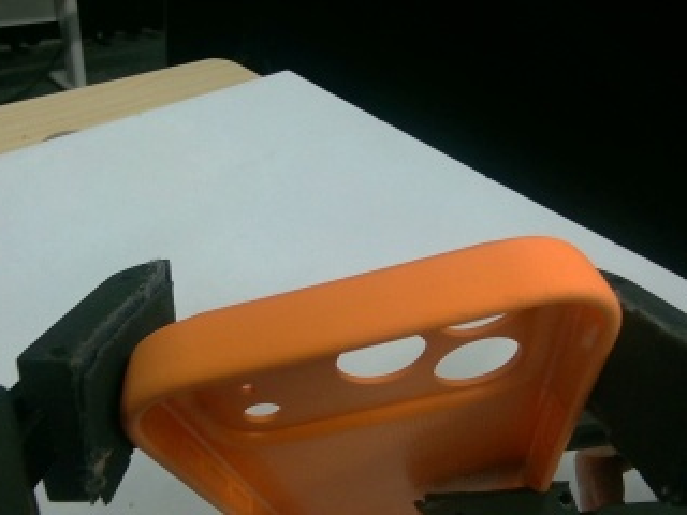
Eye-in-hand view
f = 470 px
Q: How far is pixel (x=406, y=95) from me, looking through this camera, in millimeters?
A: It's about 1052 millimeters away.
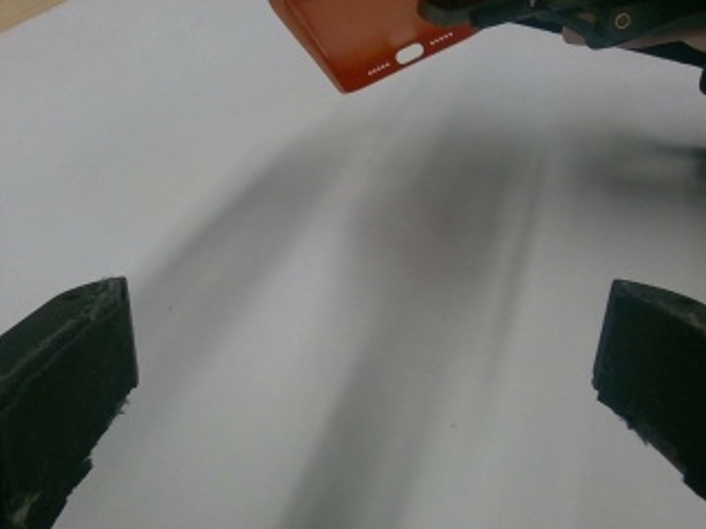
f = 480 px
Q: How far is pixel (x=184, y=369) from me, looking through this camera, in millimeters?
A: It's about 186 millimeters away.
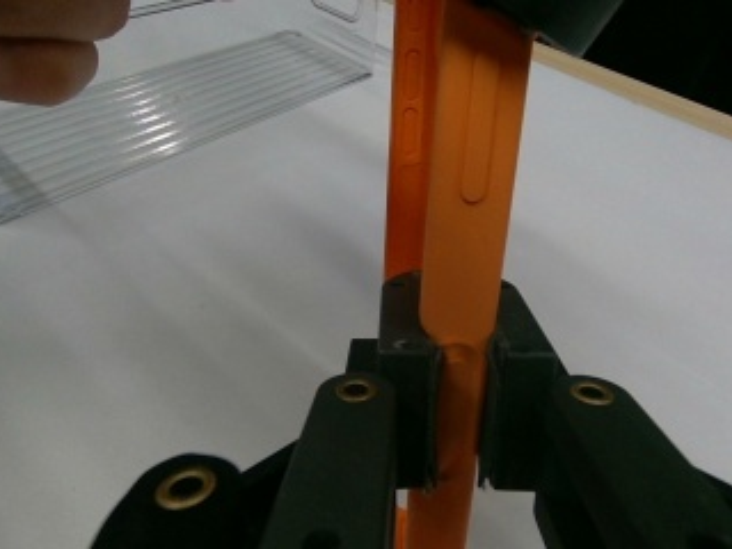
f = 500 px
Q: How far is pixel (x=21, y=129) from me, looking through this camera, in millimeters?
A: It's about 278 millimeters away.
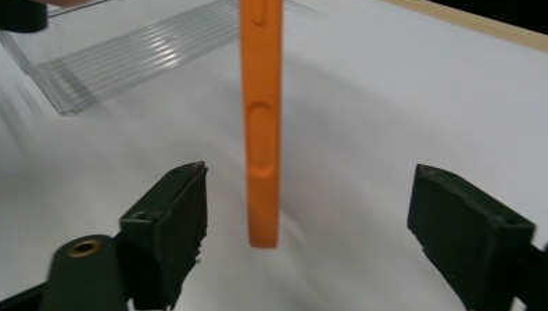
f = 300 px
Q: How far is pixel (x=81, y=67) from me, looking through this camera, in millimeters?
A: It's about 287 millimeters away.
